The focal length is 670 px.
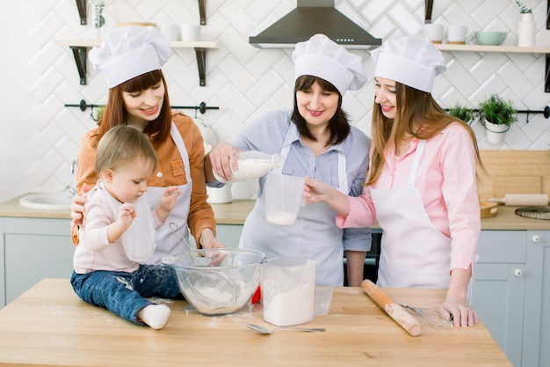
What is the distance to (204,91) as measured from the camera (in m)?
3.71

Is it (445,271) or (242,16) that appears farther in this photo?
(242,16)

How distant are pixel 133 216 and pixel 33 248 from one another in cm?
192

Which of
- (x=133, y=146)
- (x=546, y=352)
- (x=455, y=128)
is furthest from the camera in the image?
(x=546, y=352)

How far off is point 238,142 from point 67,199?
5.65 ft

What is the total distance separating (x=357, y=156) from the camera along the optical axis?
2.26 meters

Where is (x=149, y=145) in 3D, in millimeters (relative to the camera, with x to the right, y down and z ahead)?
(-319, -96, 1714)

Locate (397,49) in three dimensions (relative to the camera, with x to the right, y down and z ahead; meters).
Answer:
(0.38, -0.41, 2.06)

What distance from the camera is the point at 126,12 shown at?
12.0 feet

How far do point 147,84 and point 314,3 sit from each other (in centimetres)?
183

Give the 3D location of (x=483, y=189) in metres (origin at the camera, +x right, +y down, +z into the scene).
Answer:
(1.10, 0.03, 3.55)

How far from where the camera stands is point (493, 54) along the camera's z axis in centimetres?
366

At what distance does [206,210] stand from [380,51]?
750 millimetres

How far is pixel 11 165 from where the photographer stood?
12.5 feet

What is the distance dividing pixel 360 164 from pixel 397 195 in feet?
0.81

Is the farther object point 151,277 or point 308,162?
point 308,162

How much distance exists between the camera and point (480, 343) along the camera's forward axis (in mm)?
1539

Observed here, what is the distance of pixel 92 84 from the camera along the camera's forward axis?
12.2ft

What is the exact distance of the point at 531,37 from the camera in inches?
139

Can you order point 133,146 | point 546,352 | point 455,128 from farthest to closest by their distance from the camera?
point 546,352 > point 455,128 > point 133,146

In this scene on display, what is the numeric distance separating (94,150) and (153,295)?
454 mm

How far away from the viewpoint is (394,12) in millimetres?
3641
